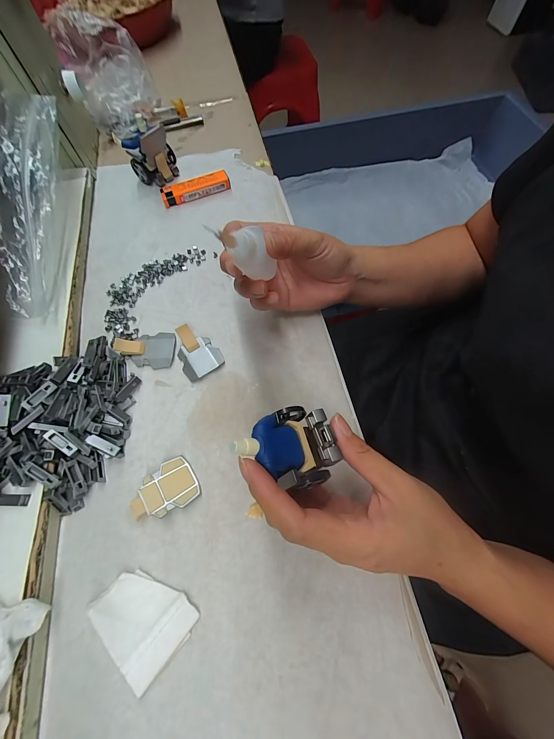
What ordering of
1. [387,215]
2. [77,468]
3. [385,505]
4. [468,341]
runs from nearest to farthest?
1. [385,505]
2. [77,468]
3. [468,341]
4. [387,215]

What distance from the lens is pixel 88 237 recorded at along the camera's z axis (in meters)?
0.303

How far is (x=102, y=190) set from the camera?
339 millimetres

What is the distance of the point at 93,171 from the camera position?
0.345m

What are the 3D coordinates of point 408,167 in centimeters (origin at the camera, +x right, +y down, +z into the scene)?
(32.2, -49.4, 69.2)

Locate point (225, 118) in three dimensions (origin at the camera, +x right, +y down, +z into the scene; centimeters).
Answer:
(-7.4, -35.6, 40.1)

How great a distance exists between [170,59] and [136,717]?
31.09 inches

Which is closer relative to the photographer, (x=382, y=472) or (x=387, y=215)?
(x=382, y=472)

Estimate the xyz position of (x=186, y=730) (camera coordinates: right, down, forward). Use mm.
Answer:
(-51, 204, 160)

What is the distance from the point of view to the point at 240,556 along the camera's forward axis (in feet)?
0.633

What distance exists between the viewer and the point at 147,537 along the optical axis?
198 millimetres

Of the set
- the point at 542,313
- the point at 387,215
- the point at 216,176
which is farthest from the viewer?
the point at 387,215

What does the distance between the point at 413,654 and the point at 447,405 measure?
193mm

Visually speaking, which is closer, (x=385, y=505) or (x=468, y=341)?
(x=385, y=505)

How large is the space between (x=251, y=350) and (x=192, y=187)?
213 millimetres

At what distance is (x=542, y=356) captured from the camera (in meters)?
0.183

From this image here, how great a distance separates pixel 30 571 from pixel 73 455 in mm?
71

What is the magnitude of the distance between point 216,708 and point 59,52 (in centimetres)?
62.2

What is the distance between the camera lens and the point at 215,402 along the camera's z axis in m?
0.235

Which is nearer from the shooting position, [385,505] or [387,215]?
[385,505]

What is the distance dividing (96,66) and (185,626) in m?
0.586

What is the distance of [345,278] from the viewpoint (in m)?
0.236

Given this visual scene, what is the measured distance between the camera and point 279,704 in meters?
0.163
